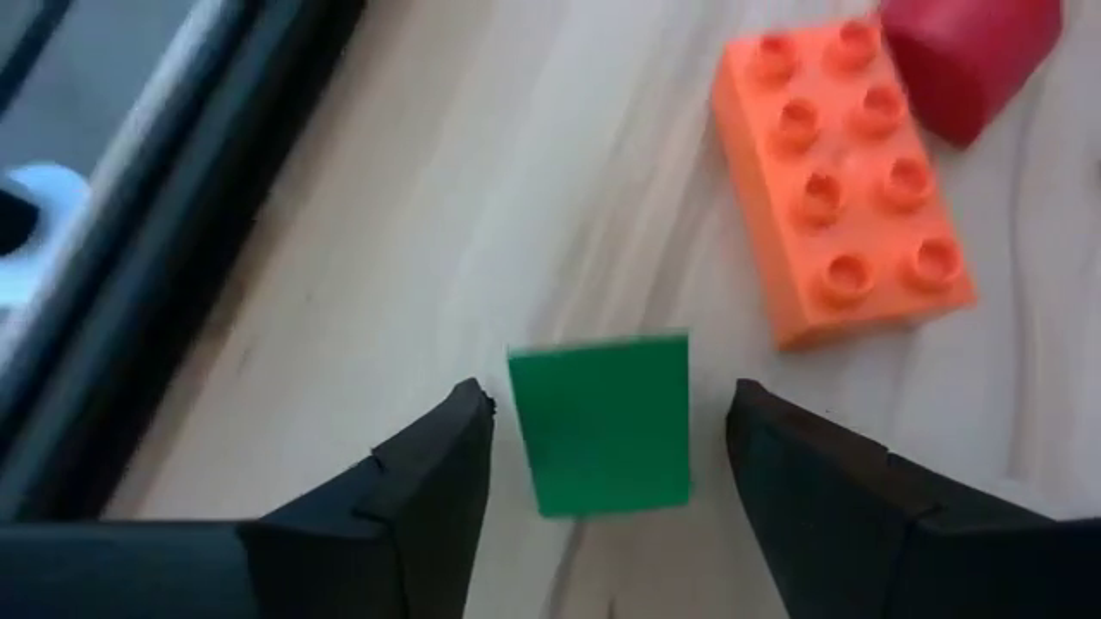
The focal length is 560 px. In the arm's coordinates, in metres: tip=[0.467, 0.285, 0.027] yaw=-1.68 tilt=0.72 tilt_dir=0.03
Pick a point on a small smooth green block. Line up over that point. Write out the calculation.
Small smooth green block: pixel (604, 423)
Going straight down, the gripper lands at: (606, 412)
Offset right in the image: about 0.000 m
Offset up in the image: about -0.005 m
Image right, in the arm's axes = (cos(yaw), sin(yaw)) = (cos(-1.68), sin(-1.68)) = (-0.109, -0.994)
Image up, in the arm's axes = (-sin(yaw), cos(yaw)) = (0.994, -0.109)
Move = offset right * image right + offset up * image up = 0.000 * (-0.109, -0.994) + (-0.005) * (0.994, -0.109) = (-0.005, 0.001) m
Target = tip + move = (0.467, 0.285) + (-0.005, 0.001) = (0.462, 0.286) m
Length of the move = sqrt((-0.005)^2 + 0.001^2) = 0.005 m
Already lined up (within 0.02 m)? 0.005 < 0.02, so yes
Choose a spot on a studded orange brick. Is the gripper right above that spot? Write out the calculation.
Studded orange brick: pixel (845, 181)
Going straight down, the gripper lands at: (606, 412)
Offset right in the image: about 0.044 m
Offset up in the image: about 0.036 m
Image right, in the arm's axes = (cos(yaw), sin(yaw)) = (cos(-1.68), sin(-1.68)) = (-0.109, -0.994)
Image up, in the arm's axes = (-sin(yaw), cos(yaw)) = (0.994, -0.109)
Move = offset right * image right + offset up * image up = 0.044 * (-0.109, -0.994) + 0.036 * (0.994, -0.109) = (0.031, -0.048) m
Target = tip + move = (0.467, 0.285) + (0.031, -0.048) = (0.498, 0.237) m
Length of the move = sqrt(0.031^2 + (-0.048)^2) = 0.057 m
Lined up (within 0.02 m)? 0.057 >= 0.02, so no
